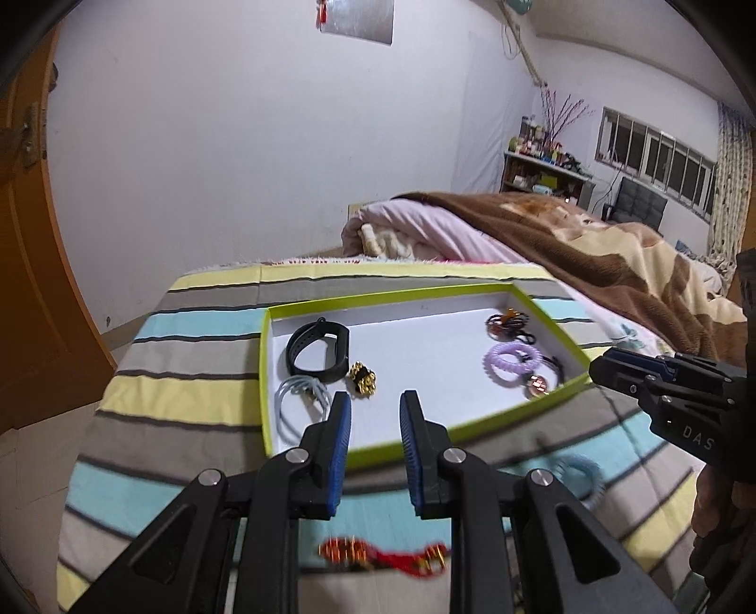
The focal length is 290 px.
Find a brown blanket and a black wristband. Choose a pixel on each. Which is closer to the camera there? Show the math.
Brown blanket: pixel (610, 260), depth ≈ 53.7 cm
Black wristband: pixel (313, 331), depth ≈ 25.7 cm
Comparison: 25.7 < 53.7
Closer: black wristband
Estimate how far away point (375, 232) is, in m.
0.66
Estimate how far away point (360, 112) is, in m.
1.08
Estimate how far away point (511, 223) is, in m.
0.60
